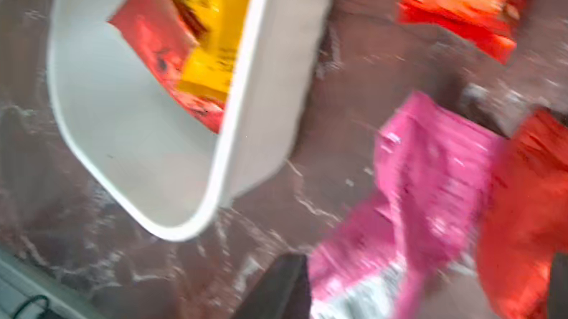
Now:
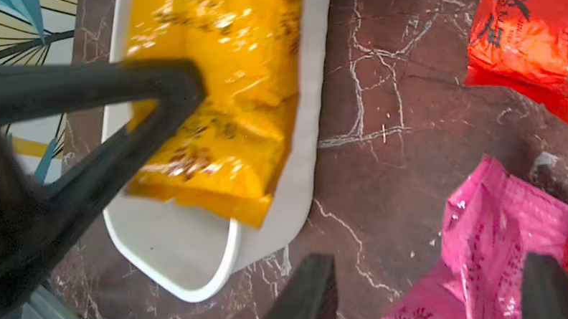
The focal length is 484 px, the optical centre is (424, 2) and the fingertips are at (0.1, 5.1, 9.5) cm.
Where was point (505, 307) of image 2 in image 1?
[432, 225]
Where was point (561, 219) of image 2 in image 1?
[487, 146]
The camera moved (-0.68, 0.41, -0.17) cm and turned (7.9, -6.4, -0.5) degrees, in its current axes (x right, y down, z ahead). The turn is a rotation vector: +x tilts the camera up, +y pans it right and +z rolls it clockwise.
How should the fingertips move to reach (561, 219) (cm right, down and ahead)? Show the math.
Same point in image 1: (487, 146)
Lens distortion: small
Without the rotation = (487, 146) rotated by (-7.9, 6.4, 0.5) degrees = (546, 227)
Disparity in x = 546 − 561 = -15 px
Pixels from centre = 546 − 424 = 122 px
Depth = (focal length × move right − pixels from centre × move ahead) / disparity = (484 × (-0.68) − 122 × (-0.17)) / (-15) = (-329.12 − (-20.74)) / (-15) = -308.38 / (-15) = 20.6 cm
Right of the camera ≈ 5.8 cm
Down from the camera ≈ 8.6 cm
From the fingertips = (right, down, depth) − fingertips = (5.8, 8.6, 20.6) − (0.1, 5.1, 9.5) = (5.7, 3.5, 11.1) cm
Between the fingers? no
